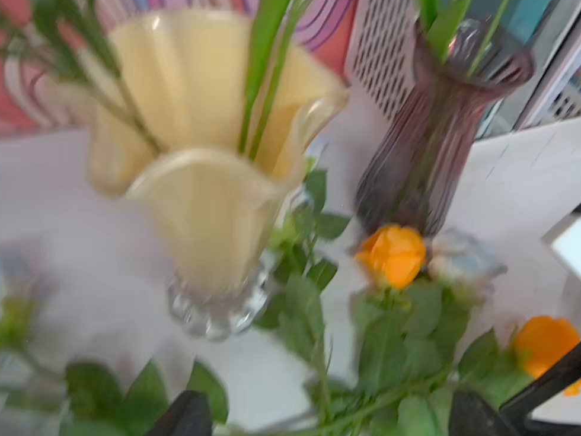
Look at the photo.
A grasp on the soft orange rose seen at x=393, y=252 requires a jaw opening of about 0.055 meters.
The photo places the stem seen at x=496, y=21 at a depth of 0.326 meters.
